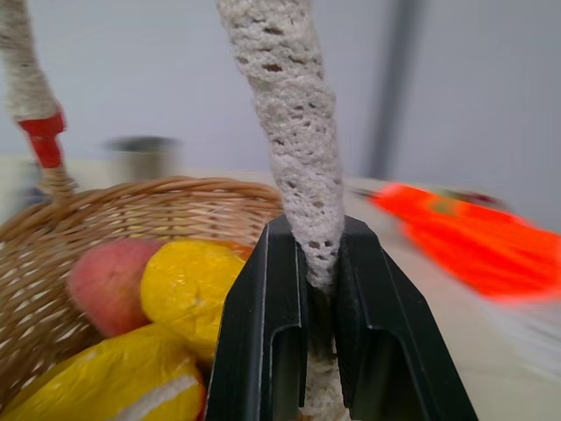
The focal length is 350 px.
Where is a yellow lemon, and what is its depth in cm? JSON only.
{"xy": [189, 286], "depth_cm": 16.5}
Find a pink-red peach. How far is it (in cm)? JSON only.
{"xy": [109, 281], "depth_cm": 18.7}
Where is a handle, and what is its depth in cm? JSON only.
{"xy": [286, 106], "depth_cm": 6.3}
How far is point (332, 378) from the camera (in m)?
0.08
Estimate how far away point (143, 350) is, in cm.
15.9
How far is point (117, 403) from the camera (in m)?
0.15
